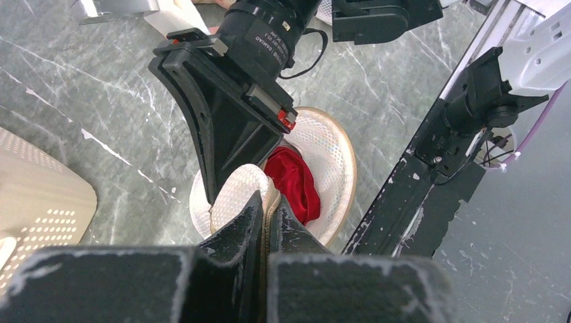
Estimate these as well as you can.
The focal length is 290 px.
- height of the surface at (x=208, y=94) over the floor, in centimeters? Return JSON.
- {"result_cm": 25.6}
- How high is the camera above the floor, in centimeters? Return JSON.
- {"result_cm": 43.5}
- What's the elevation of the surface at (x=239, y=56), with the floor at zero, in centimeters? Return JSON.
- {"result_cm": 27.2}
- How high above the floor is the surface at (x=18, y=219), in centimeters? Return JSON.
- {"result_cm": 13.6}
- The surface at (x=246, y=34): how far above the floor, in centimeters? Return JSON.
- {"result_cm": 26.3}
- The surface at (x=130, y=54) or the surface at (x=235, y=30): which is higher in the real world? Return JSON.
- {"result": "surface at (x=235, y=30)"}
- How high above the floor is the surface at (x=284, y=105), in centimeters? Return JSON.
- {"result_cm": 23.5}
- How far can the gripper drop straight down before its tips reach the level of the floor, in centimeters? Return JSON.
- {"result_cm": 28.6}
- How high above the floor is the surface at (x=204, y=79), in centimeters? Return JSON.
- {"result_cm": 26.6}
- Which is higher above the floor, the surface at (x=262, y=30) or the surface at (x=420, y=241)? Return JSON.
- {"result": "surface at (x=262, y=30)"}
